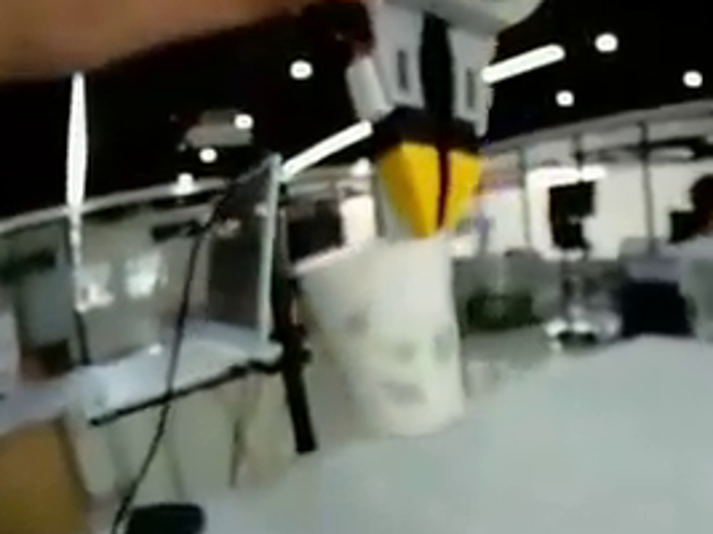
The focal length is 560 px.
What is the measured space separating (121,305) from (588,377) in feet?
18.531

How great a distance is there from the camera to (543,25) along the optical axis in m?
4.400

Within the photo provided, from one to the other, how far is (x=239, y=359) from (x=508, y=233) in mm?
5571

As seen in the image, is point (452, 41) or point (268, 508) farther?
point (268, 508)

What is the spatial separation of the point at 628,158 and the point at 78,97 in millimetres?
5381

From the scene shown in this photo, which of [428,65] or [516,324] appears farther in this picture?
[516,324]

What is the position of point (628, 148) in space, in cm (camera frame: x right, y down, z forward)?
(275.4, -139.0, 547.7)

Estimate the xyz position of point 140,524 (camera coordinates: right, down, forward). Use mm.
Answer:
(-257, 260, 557)

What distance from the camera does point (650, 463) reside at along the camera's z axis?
0.522 meters

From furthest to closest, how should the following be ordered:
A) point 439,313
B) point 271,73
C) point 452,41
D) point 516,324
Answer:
point 516,324 > point 271,73 > point 452,41 > point 439,313

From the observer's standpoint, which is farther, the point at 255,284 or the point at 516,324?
the point at 516,324

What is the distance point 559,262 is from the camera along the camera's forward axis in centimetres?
561.9

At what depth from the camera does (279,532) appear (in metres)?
0.527

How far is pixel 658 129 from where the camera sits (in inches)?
207.13

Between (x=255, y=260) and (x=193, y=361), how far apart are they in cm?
16.5

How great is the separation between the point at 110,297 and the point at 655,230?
18.779 feet

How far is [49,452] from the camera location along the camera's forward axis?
1.754 m

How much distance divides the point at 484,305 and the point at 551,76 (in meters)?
2.696

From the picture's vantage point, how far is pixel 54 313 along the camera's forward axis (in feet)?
17.559

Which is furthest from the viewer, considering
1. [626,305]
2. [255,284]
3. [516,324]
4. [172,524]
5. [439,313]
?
[516,324]

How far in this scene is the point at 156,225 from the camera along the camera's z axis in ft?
20.318

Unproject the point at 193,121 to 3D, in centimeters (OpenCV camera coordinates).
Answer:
(-168.3, -151.1, 546.6)

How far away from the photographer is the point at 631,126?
543.4 centimetres
